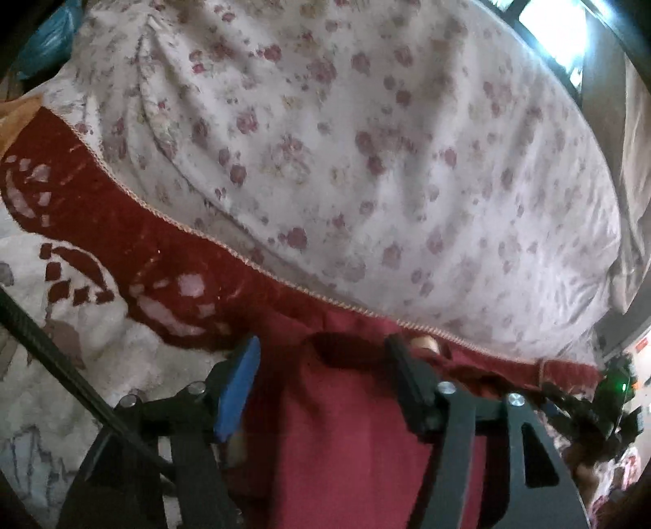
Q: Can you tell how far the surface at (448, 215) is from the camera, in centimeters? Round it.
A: It's roughly 28 centimeters from the lens.
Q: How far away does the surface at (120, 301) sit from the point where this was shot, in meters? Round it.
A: About 0.17 meters.
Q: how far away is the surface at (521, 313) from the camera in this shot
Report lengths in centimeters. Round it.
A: The depth is 34 centimeters.
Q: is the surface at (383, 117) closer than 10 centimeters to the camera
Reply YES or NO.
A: NO
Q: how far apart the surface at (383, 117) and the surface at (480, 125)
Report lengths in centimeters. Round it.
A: Just about 14 centimeters.
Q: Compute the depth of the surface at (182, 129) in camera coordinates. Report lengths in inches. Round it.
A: I'd estimate 9 inches.
